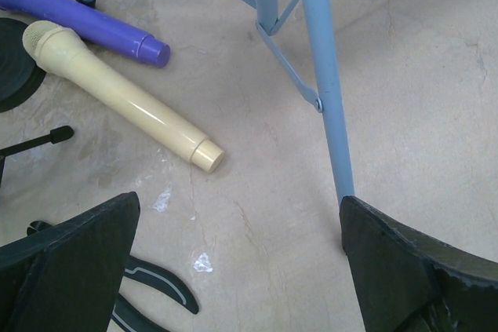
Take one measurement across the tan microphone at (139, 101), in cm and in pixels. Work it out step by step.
True span: about 23.2 cm
Edge pixels: (26, 29), (222, 155)
Span in pixels = sqrt((222 - 26)^2 + (155 - 29)^2) = 233 px
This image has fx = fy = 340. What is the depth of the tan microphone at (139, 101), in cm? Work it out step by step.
Depth = focal length * true span / span in pixels = 340 * 23.2 / 233 = 33.9 cm
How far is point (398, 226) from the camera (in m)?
0.104
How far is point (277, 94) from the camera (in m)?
0.344
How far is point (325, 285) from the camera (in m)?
0.295
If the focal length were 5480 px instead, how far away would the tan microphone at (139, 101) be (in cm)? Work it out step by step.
Depth = focal length * true span / span in pixels = 5480 * 23.2 / 233 = 545.6 cm
